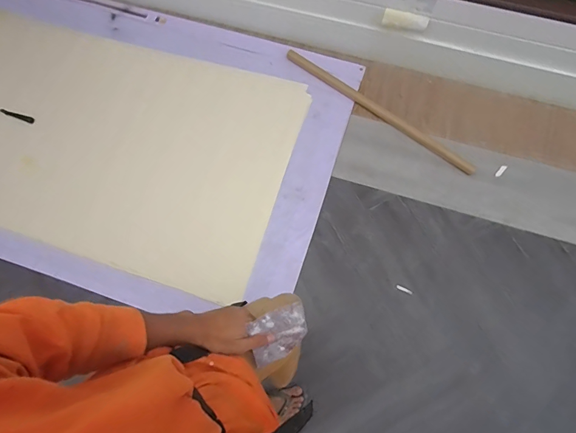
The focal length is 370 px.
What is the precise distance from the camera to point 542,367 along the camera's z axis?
1.373m

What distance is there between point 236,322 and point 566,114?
70.55 inches

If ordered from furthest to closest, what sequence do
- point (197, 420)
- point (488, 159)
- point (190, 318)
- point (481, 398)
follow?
point (488, 159) > point (481, 398) > point (190, 318) > point (197, 420)

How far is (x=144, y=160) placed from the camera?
2043 millimetres

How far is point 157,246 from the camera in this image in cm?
219.8

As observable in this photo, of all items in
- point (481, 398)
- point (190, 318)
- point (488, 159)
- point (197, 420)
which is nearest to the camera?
point (197, 420)

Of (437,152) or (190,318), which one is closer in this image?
(190,318)

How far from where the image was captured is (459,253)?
147.6 cm

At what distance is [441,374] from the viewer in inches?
54.05

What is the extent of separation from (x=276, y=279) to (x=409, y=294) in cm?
52.9

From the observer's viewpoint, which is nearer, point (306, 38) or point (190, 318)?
point (190, 318)

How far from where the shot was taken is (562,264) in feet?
4.720

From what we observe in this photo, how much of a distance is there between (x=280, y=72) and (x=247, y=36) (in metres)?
0.258

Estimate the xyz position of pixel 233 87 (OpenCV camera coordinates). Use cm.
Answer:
(-27.3, -64.1, 185.2)

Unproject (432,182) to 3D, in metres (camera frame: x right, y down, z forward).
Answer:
(0.625, -0.149, 1.616)

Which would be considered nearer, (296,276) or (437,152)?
(296,276)

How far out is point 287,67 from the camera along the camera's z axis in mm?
1767

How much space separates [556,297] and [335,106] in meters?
1.168

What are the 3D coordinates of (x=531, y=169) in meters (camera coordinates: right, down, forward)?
(1.033, -0.200, 1.583)

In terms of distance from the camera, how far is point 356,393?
137.3 cm

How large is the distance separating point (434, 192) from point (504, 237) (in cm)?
32.0

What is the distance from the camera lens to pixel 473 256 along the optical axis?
4.819ft

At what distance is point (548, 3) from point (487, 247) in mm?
885
